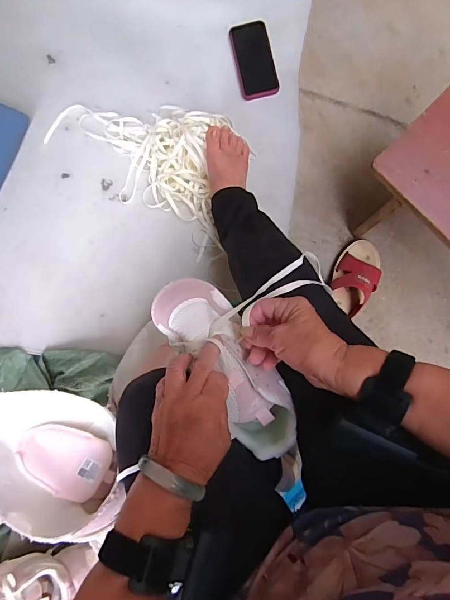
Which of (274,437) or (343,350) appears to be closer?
(343,350)

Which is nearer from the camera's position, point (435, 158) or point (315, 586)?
point (315, 586)

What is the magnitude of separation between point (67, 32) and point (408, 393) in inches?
40.48

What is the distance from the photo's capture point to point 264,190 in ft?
2.584

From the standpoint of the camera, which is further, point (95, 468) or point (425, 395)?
point (95, 468)

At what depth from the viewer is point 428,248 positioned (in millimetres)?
777

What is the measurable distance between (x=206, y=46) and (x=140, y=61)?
15.3 centimetres

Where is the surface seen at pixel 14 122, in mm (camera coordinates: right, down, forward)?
(-455, -384, 795)

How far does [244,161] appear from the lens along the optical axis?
0.711m

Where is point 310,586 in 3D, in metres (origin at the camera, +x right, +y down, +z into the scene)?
(0.067, 0.225, 0.289)

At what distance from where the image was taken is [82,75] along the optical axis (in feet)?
2.734

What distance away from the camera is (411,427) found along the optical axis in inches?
11.36

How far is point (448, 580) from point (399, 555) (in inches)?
2.56

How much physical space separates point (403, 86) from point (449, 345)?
57.2 cm

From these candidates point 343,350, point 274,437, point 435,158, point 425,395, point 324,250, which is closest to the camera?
point 425,395

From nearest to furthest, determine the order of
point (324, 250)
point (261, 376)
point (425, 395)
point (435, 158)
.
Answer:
1. point (425, 395)
2. point (261, 376)
3. point (435, 158)
4. point (324, 250)

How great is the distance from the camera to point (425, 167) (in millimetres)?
517

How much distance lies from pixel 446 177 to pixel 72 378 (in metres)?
0.746

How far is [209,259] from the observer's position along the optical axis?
77.8 cm

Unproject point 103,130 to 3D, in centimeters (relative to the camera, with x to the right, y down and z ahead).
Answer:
(-26.7, -37.3, 80.6)

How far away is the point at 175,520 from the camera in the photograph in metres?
0.303

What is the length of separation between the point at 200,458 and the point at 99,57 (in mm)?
904

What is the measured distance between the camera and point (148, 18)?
84.5cm
